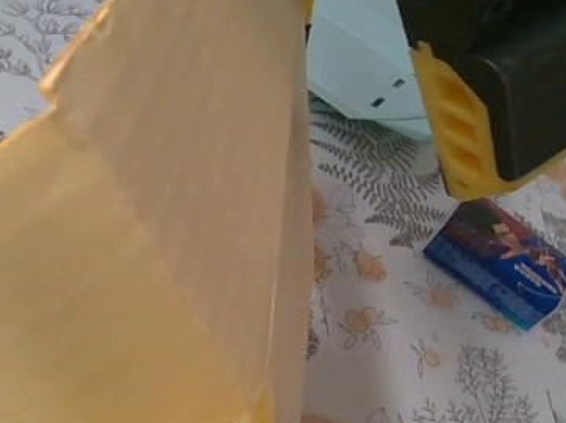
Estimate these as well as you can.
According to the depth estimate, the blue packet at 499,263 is 33.4 cm from the camera.
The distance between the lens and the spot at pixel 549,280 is 33.6 cm.
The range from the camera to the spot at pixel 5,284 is 4.9 cm.
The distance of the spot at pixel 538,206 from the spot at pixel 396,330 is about 18.1 cm.
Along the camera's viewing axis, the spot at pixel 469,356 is 32.0 cm out.
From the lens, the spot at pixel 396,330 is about 31.3 cm away.
